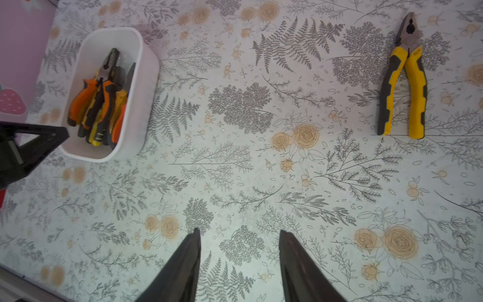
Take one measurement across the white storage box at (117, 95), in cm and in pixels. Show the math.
Real size ≈ 16.5 cm
Opposite edges: (70, 86), (152, 103)
Apparent size = √((152 - 70)² + (103 - 86)²) = 84 px
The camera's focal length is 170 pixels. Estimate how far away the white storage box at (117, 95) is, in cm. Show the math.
Distance = focal length · real size / apparent size = 170 · 16.5 / 84 = 33.4 cm
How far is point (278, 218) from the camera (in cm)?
27.1
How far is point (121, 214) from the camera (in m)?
0.35
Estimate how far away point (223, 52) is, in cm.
33.9
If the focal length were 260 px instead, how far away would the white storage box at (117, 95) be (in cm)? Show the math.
Distance = focal length · real size / apparent size = 260 · 16.5 / 84 = 51.1 cm
